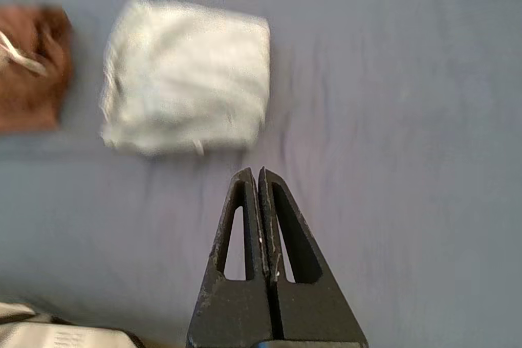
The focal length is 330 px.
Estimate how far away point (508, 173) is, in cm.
49.3
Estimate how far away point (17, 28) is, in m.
0.549
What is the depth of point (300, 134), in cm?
52.9
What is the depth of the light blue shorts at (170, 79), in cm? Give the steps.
True size ≈ 25.6 cm
Opposite edges: (104, 73), (269, 88)
Size in pixels = √((269 − 104)² + (88 − 73)²) = 166 px
Depth = focal length × true size / size in pixels = 330 × 25.6 / 166 = 50.9 cm
